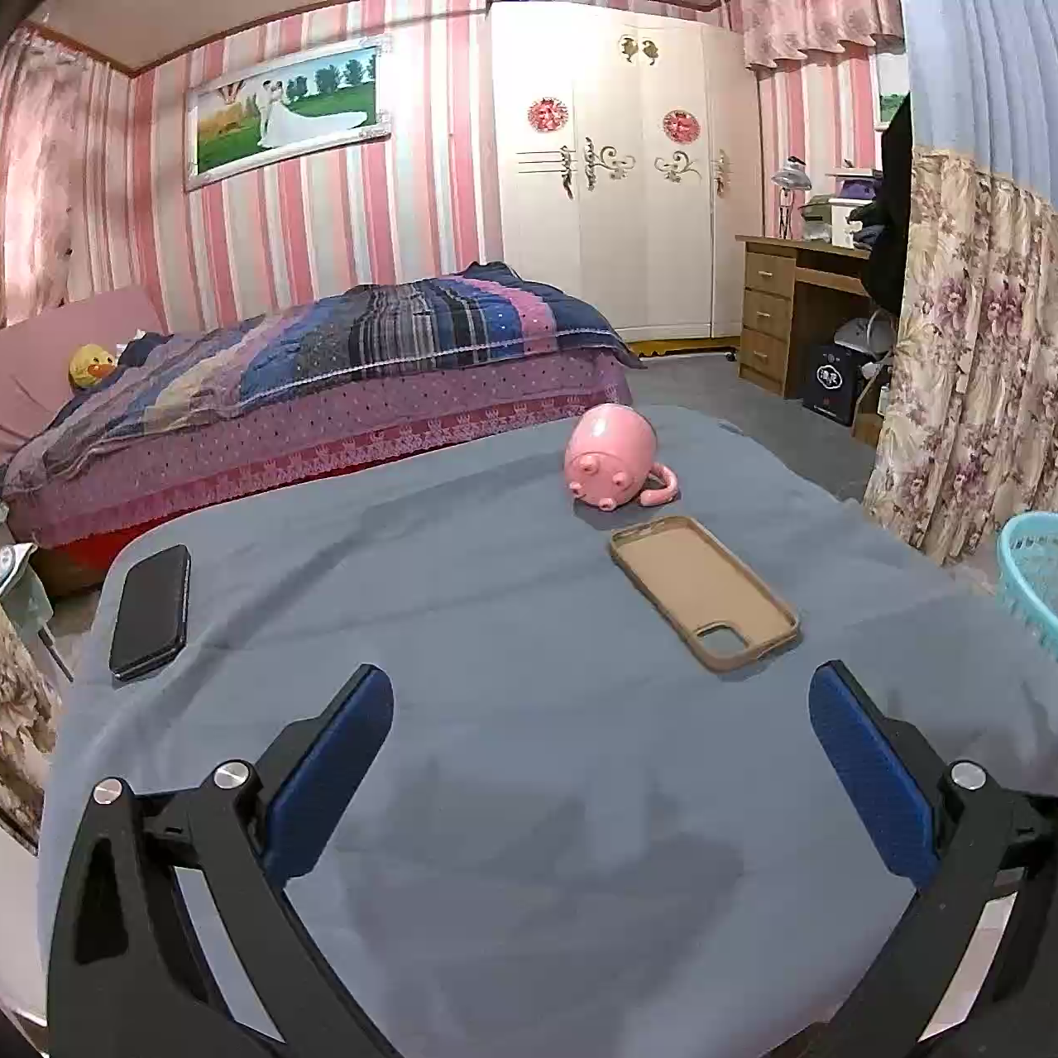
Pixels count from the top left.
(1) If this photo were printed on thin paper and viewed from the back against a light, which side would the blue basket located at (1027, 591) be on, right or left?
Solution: left
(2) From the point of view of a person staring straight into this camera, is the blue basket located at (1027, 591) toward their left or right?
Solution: left
